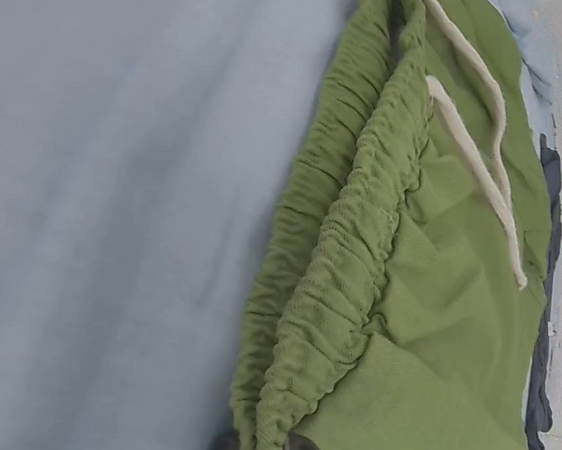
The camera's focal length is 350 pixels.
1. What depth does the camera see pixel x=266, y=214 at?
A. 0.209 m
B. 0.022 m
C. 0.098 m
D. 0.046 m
C. 0.098 m
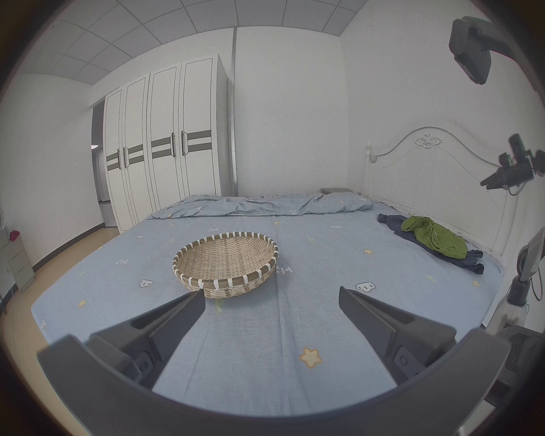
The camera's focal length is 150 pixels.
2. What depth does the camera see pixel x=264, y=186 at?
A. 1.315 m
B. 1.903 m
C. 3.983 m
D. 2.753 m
B. 1.903 m
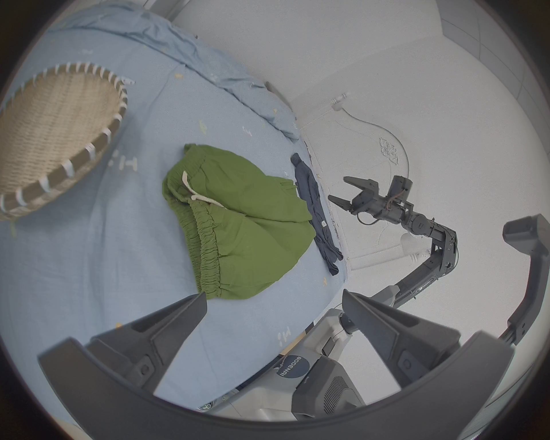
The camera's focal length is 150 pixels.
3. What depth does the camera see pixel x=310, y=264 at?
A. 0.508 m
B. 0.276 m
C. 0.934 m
A. 0.508 m
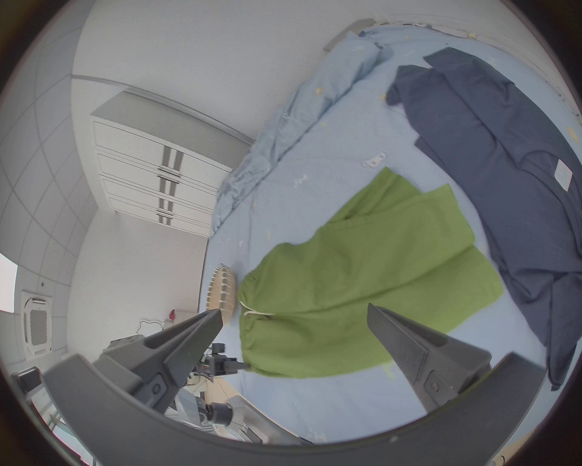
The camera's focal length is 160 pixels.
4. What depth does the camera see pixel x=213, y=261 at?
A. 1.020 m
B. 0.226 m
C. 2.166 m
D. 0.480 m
A. 1.020 m
